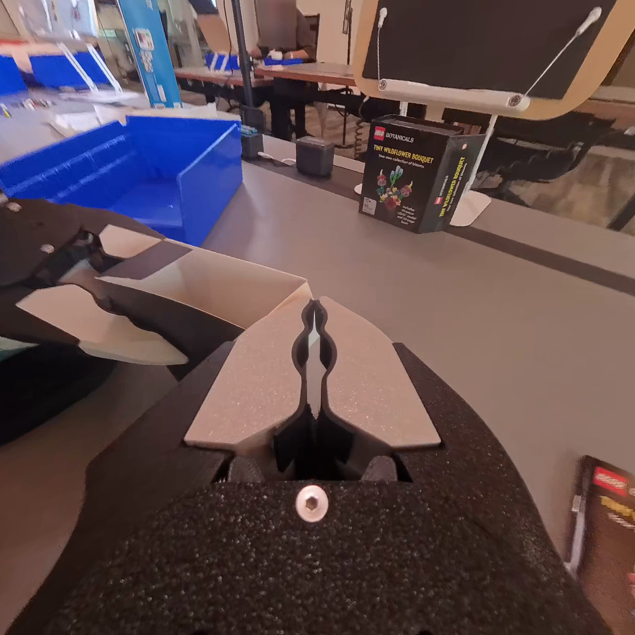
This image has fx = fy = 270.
**Question:** Could you estimate how far the point at x=180, y=244 is from the camera? Roughly is fine. Answer in a sentence.
**Answer:** Looking through the camera, the point at x=180, y=244 is about 17 centimetres away.

**Question:** Give me the direct distance from the point at x=178, y=3 to the point at x=8, y=137. Roughly is fine. Answer in a sentence.
**Answer:** The distance of the point at x=178, y=3 from the point at x=8, y=137 is about 639 centimetres.

**Question:** does the point at x=594, y=55 sit closer to the lens than the point at x=116, y=289 does
Reply YES or NO.
**Answer:** NO

**Question:** How far off is the point at x=178, y=3 from whoever took this picture? Roughly is fine. Answer in a sentence.
**Answer:** Looking through the camera, the point at x=178, y=3 is about 450 centimetres away.

